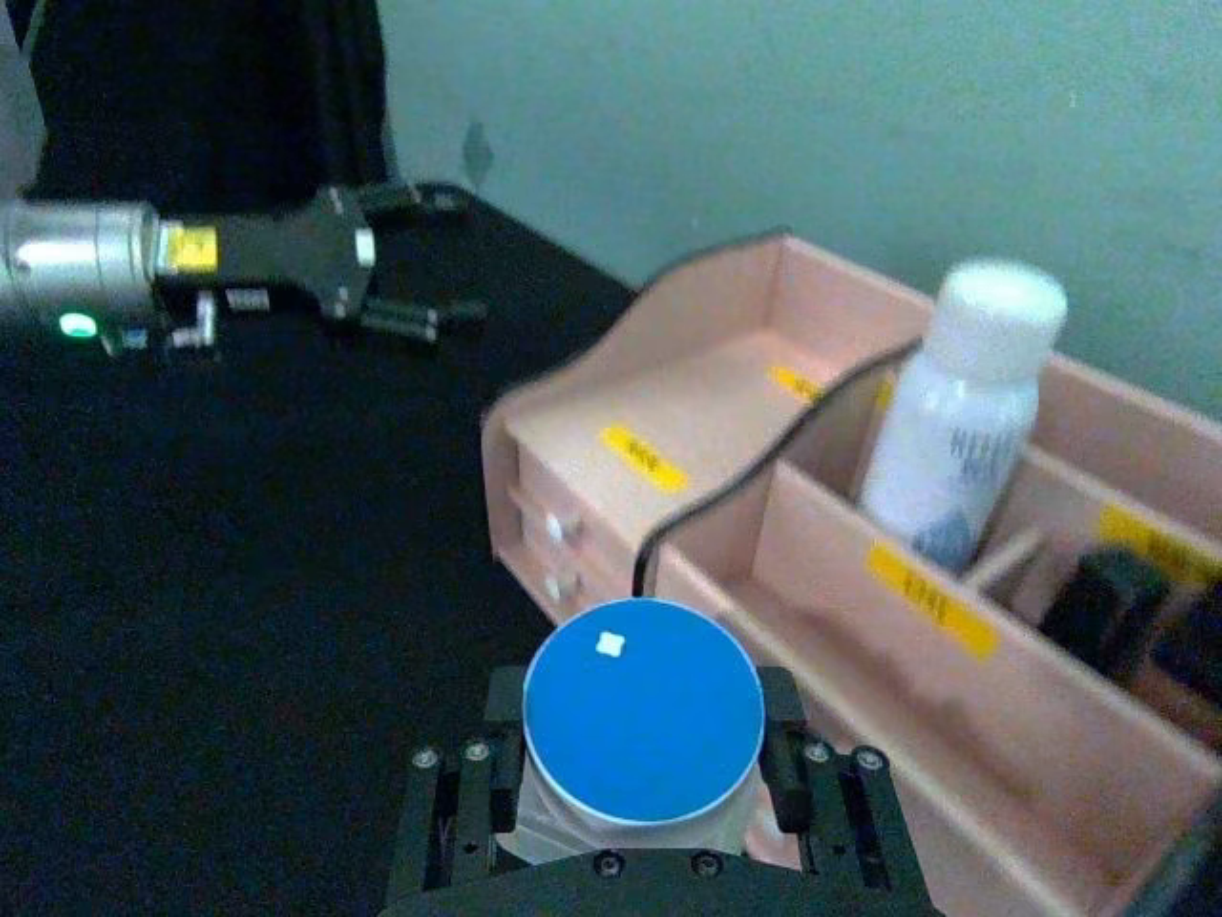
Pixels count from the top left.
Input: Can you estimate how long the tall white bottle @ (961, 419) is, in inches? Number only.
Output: 3.8
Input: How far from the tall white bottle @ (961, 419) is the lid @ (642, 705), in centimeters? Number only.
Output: 14.8
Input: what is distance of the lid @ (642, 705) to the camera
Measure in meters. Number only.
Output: 0.145
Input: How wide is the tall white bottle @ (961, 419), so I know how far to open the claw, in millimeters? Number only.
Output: 42
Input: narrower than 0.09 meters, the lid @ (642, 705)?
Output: yes
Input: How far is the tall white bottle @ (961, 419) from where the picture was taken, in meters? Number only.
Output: 0.232
